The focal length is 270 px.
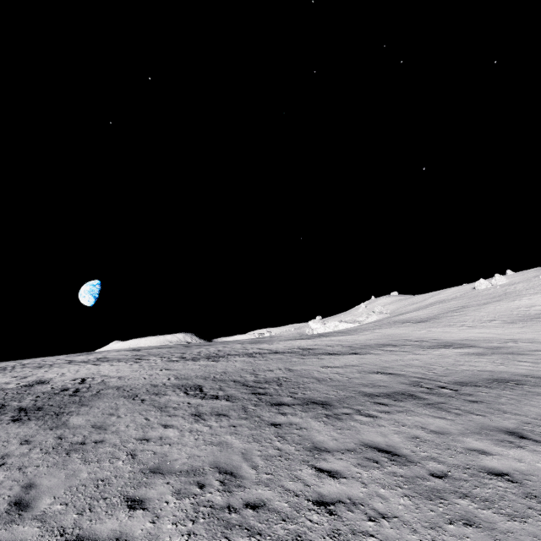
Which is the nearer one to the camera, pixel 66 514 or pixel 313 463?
pixel 66 514

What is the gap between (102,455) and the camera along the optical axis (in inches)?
290

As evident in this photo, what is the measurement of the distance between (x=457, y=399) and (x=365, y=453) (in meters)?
6.79

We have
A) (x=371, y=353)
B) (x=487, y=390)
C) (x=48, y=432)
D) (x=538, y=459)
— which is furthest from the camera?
(x=371, y=353)

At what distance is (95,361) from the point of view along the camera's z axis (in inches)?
1323

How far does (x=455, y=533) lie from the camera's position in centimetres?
442

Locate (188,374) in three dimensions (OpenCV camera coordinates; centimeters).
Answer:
(-572, 724, 1877)

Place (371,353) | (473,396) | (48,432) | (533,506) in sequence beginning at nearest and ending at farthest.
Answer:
1. (533,506)
2. (48,432)
3. (473,396)
4. (371,353)

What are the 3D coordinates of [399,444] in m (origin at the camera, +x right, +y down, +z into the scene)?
(3.59, 4.84, 7.54)

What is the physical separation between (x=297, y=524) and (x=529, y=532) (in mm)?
3775

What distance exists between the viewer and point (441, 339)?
28.5 meters

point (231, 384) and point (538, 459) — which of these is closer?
point (538, 459)

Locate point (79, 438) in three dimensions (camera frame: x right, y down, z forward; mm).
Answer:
(-6023, 5302, 8547)

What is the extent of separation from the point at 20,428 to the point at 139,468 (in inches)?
262

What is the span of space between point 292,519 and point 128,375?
18.9m

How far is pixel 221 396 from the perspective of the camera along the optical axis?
507 inches

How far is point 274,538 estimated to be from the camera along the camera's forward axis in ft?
14.4

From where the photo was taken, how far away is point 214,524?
185 inches

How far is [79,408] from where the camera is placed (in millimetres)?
11852

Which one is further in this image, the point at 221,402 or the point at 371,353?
the point at 371,353

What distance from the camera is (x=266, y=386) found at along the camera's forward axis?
14359 mm

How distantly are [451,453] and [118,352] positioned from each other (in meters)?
53.0

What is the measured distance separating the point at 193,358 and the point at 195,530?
81.5 feet
